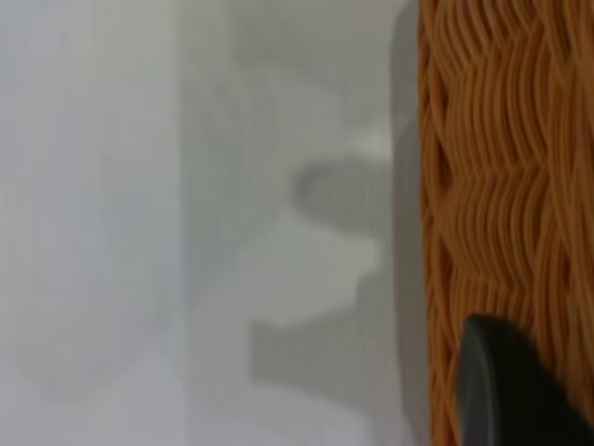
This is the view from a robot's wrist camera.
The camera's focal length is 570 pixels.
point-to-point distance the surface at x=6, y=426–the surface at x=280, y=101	20.4 cm
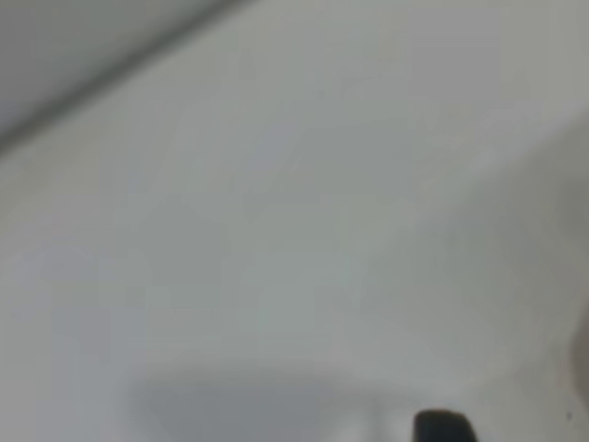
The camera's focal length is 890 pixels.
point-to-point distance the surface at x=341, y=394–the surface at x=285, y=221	9.1 cm
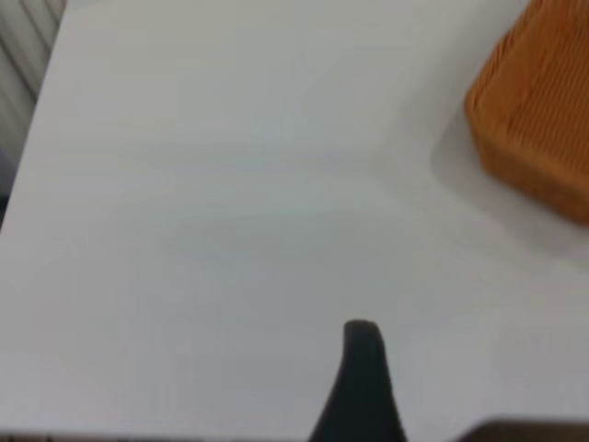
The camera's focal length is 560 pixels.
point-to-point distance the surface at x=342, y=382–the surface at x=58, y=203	52.0 cm
